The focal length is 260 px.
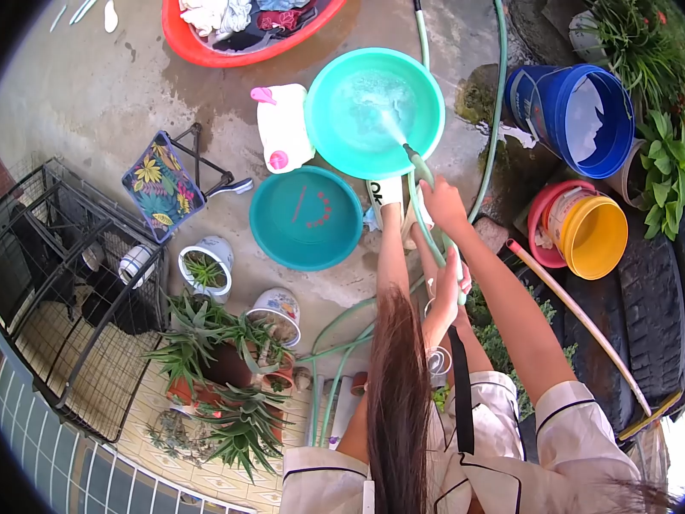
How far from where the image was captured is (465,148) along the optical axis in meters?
0.783

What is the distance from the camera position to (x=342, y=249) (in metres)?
0.858

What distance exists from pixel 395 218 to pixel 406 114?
13.30 inches

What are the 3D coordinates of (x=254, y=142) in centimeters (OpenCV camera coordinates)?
(-30.8, -38.9, 81.3)

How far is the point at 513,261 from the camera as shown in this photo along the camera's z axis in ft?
2.894

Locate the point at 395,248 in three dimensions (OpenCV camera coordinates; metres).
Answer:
(0.152, -0.024, 0.752)

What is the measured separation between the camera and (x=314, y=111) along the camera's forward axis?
63.6 centimetres

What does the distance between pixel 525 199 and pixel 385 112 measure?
0.667 meters

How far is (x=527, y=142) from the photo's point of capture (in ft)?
3.388

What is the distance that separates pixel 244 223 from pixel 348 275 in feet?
1.533

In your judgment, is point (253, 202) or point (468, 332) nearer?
point (468, 332)

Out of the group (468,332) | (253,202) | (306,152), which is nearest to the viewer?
(468,332)

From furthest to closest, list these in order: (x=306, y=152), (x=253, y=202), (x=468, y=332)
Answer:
(x=253, y=202), (x=306, y=152), (x=468, y=332)

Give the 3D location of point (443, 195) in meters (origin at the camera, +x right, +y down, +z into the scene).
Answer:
(0.157, -0.097, 0.384)

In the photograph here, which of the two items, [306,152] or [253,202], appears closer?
[306,152]

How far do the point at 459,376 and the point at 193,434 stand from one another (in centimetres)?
117.5

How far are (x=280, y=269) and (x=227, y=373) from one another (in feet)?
1.966

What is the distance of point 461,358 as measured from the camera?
0.464 meters

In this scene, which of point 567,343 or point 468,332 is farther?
point 567,343

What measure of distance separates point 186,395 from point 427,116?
135.5 centimetres

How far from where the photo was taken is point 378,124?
2.468ft

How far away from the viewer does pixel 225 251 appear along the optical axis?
0.936m

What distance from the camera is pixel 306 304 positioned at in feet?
3.673
